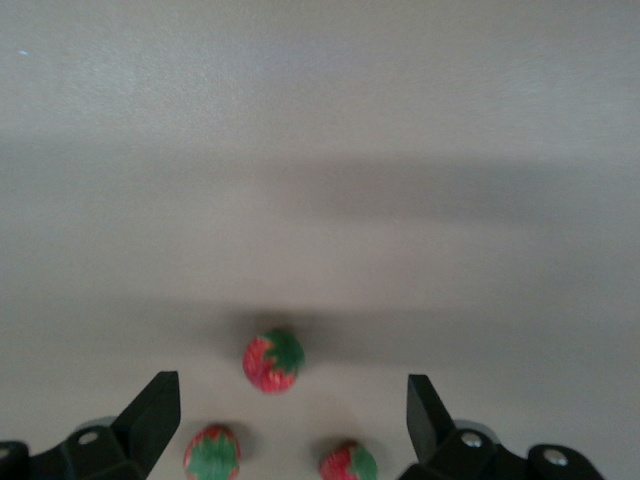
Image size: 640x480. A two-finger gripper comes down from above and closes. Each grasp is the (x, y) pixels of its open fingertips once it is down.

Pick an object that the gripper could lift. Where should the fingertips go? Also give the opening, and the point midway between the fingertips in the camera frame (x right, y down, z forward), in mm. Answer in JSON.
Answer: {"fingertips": [[255, 302], [280, 400]], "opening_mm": 62, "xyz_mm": [-29, 61, 211]}

